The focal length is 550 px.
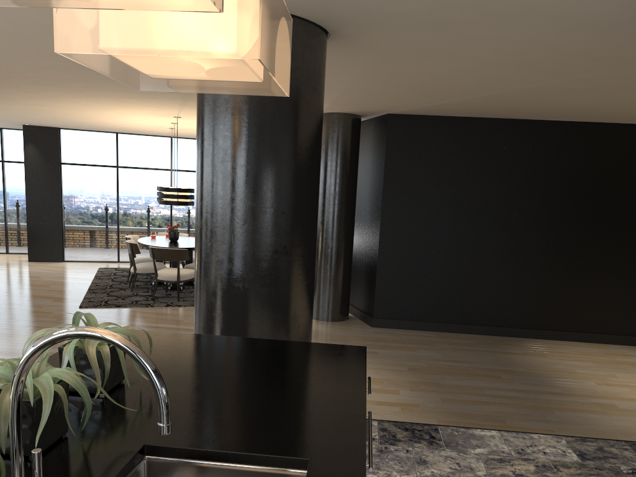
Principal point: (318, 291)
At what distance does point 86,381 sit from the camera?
1.68 metres

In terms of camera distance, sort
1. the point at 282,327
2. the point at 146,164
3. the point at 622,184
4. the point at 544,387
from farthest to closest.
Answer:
the point at 146,164
the point at 622,184
the point at 544,387
the point at 282,327

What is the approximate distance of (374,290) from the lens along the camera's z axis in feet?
23.7

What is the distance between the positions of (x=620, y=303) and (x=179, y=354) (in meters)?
6.51

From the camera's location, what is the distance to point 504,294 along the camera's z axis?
707 centimetres

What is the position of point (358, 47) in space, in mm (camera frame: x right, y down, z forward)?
(282, -1712, 3854)

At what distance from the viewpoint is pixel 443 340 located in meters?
6.81

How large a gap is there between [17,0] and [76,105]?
746cm

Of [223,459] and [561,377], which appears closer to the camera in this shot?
[223,459]

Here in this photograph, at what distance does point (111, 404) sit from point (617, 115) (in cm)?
636

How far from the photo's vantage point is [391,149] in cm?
688

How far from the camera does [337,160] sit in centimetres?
709

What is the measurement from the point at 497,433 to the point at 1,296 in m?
7.27

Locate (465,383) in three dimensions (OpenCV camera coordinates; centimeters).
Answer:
(141, 88, 524)

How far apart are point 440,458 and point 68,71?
4843 mm

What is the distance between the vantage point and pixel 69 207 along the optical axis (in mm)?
11457

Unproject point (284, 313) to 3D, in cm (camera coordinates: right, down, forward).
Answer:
(-22, 15, 356)

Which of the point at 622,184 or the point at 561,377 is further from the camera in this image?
the point at 622,184

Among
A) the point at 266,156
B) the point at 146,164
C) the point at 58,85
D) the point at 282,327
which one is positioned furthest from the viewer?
the point at 146,164

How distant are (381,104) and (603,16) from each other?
3.36 metres

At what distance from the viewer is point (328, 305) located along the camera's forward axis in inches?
292

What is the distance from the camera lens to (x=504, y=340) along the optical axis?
6941 millimetres

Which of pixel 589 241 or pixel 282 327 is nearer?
pixel 282 327
